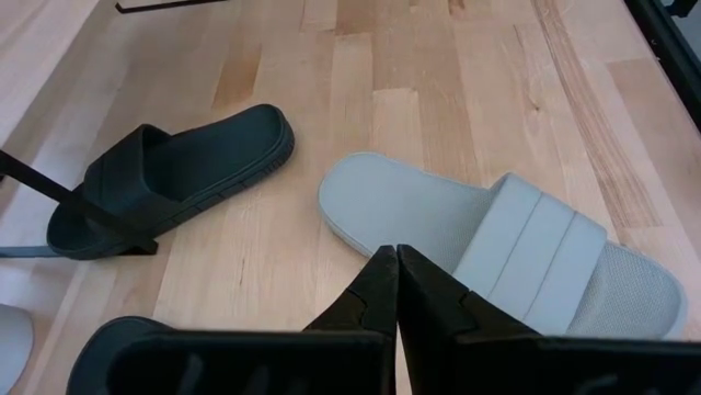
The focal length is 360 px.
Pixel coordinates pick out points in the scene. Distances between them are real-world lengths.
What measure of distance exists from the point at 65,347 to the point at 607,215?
463 millimetres

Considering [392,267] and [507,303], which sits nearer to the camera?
[392,267]

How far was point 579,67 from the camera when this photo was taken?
363mm

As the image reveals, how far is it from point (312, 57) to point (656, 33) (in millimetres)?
372

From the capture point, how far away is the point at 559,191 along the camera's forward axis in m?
0.300

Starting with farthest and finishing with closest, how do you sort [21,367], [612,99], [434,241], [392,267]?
1. [612,99]
2. [21,367]
3. [434,241]
4. [392,267]

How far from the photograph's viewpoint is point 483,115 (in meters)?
0.349

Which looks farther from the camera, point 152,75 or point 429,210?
point 152,75

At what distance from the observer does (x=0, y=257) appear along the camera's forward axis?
35.4cm

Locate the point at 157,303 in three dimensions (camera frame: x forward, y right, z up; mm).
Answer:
(304, -170, -88)

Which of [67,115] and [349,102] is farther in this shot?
[67,115]

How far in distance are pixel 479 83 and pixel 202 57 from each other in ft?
1.144

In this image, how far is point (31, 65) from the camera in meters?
0.243

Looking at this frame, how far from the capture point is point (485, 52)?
1.288ft

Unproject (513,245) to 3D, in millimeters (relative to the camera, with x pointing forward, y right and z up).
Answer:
(223, 101, -27)

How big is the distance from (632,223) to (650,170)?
0.184 feet

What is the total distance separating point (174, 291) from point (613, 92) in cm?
45.0

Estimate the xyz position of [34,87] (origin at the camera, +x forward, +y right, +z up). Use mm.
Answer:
(231, -210, 75)

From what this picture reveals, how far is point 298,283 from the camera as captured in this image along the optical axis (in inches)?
11.59

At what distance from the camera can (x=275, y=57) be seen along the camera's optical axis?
440 millimetres

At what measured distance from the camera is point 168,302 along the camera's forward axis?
0.303 m

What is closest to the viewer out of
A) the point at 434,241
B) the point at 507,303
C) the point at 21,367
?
the point at 507,303

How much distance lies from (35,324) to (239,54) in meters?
0.358
